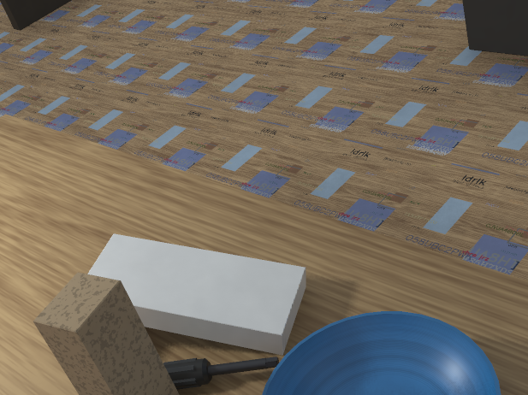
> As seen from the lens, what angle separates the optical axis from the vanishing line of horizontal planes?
~34 degrees
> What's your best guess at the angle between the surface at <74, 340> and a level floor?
~90 degrees
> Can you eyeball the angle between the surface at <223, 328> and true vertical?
~0 degrees
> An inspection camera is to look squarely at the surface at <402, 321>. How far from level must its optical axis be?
~34 degrees
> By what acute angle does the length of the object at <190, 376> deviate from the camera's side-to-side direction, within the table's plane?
~4 degrees
